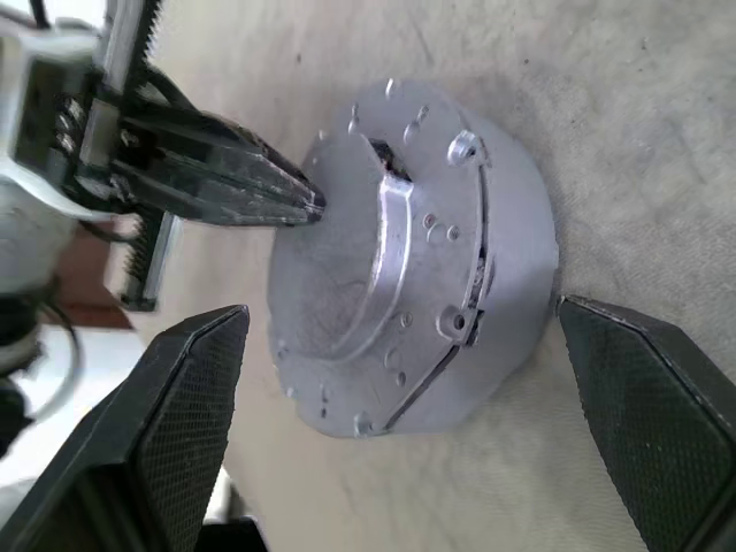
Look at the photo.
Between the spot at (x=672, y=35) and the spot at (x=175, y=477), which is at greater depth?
spot at (x=672, y=35)
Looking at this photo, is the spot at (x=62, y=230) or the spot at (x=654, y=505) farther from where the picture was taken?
spot at (x=62, y=230)
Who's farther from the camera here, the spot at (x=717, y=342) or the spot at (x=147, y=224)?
spot at (x=147, y=224)
